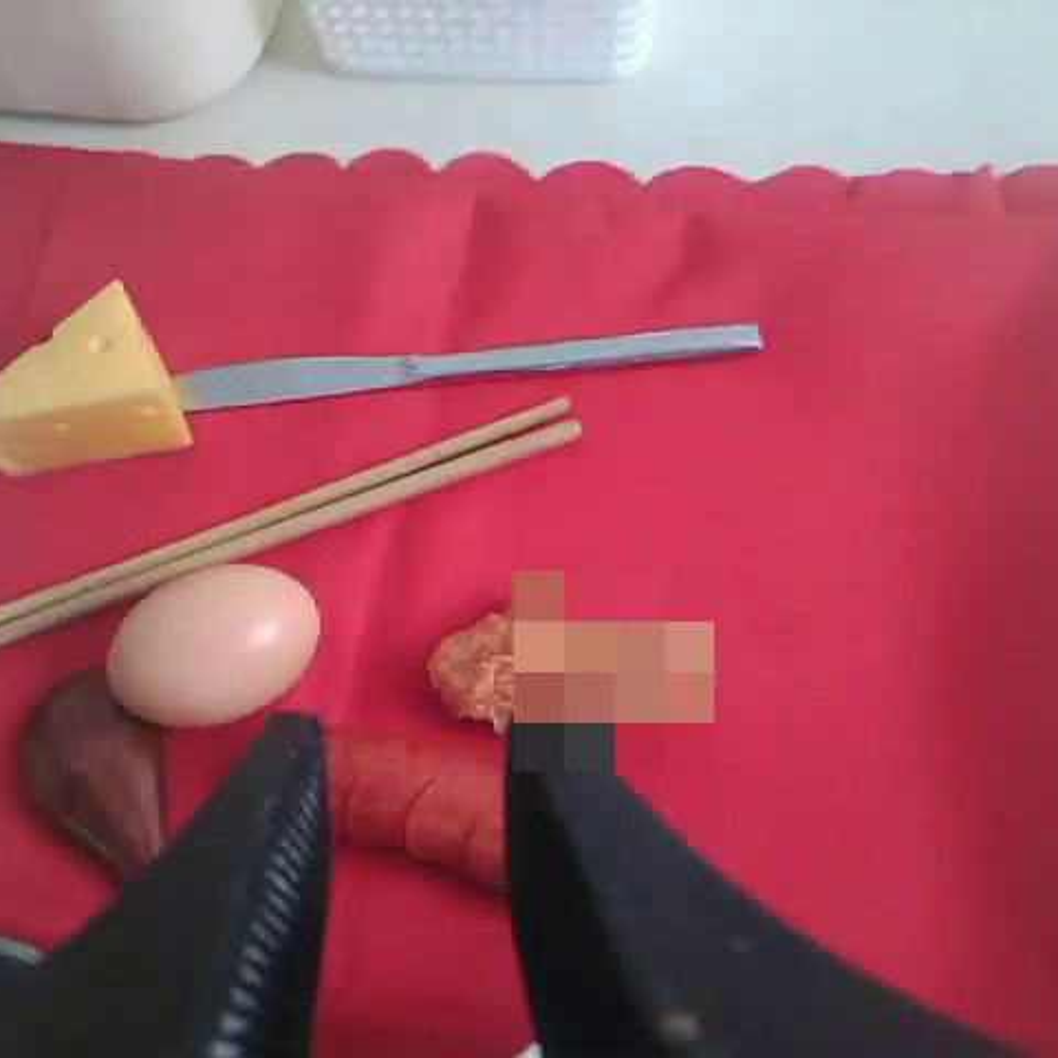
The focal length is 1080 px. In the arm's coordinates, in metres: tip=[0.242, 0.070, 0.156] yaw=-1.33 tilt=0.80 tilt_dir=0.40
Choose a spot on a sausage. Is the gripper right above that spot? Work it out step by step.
Sausage: at (437, 799)
Where the gripper would land: (501, 904)
Offset right in the picture: about -0.014 m
Offset up in the picture: about 0.023 m
Picture right, in the arm's axes = (cos(yaw), sin(yaw)) = (cos(-1.33), sin(-1.33)) = (0.238, -0.971)
Picture up, in the arm's axes = (-sin(yaw), cos(yaw)) = (0.971, 0.238)
Move = offset right * picture right + offset up * picture up = -0.014 * (0.238, -0.971) + 0.023 * (0.971, 0.238) = (0.019, 0.019) m
New position = tip + move = (0.242, 0.070) + (0.019, 0.019) = (0.261, 0.089) m
Length of the move = sqrt(0.019^2 + 0.019^2) = 0.027 m
Lined up (within 0.02 m)? 0.027 >= 0.02, so no
